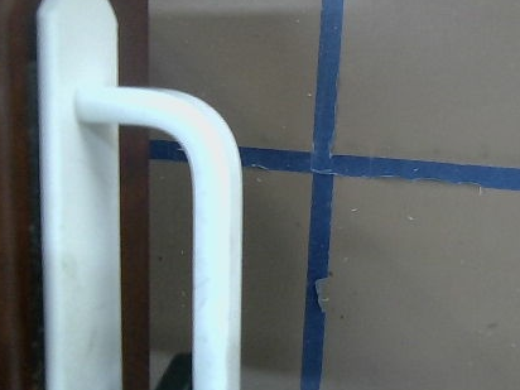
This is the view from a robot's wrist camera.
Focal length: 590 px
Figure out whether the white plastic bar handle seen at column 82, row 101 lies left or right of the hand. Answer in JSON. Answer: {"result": "left"}
